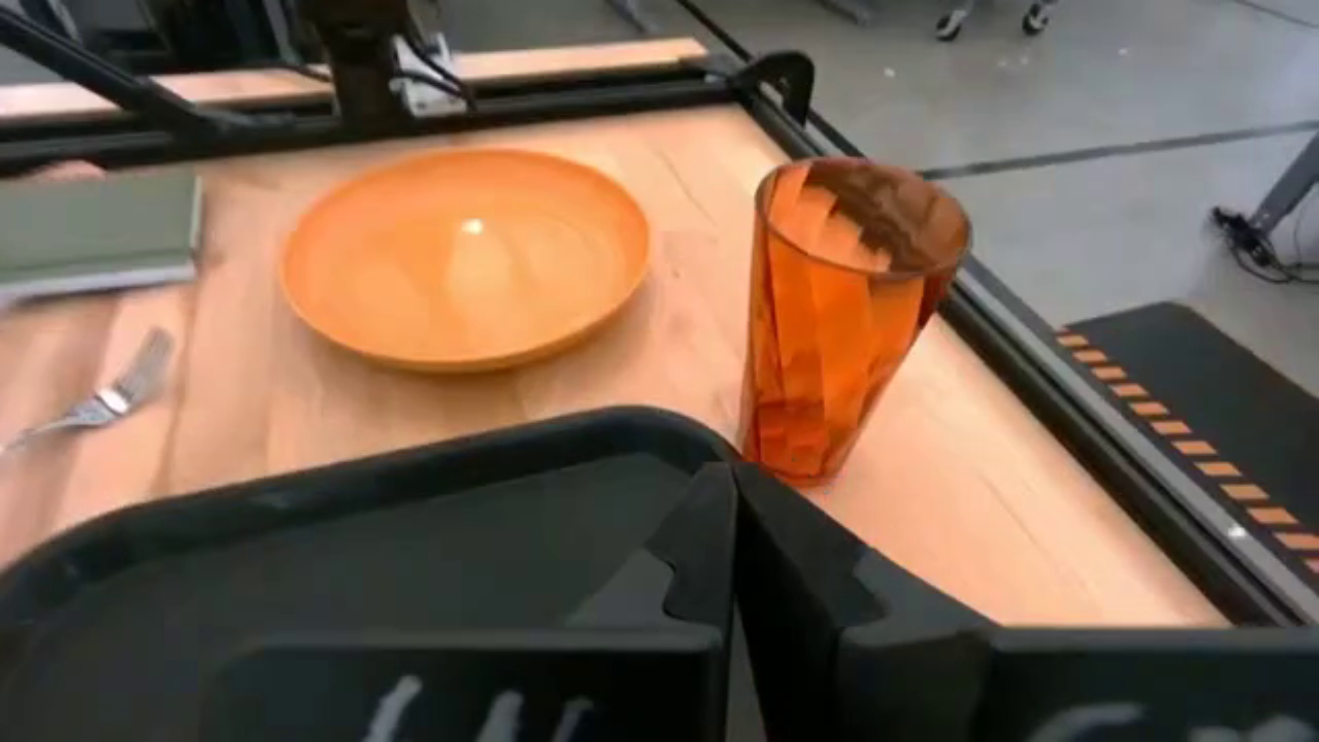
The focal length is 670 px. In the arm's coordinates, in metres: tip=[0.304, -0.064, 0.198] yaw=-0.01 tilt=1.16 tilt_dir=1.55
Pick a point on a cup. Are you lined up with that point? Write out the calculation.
Cup: pixel (850, 310)
Going straight down, the gripper lands: below the image
Error right in the image ≈ 0.065 m
Error up in the image ≈ 0.139 m
Image right, in the arm's axes = (cos(yaw), sin(yaw)) = (cos(-0.01), sin(-0.01)) = (1.000, -0.010)
Image up, in the arm's axes = (-sin(yaw), cos(yaw)) = (0.010, 1.000)
Move = error right × image right + error up × image up = 0.065 × (1.000, -0.010) + 0.139 × (0.010, 1.000) = (0.066, 0.138) m
New position = tip + move = (0.304, -0.064) + (0.066, 0.138) = (0.370, 0.074) m
Distance to move = √(0.066² + 0.138²) = 0.153 m
Lined up (within 0.02 m)? 0.153 ≥ 0.02, so no
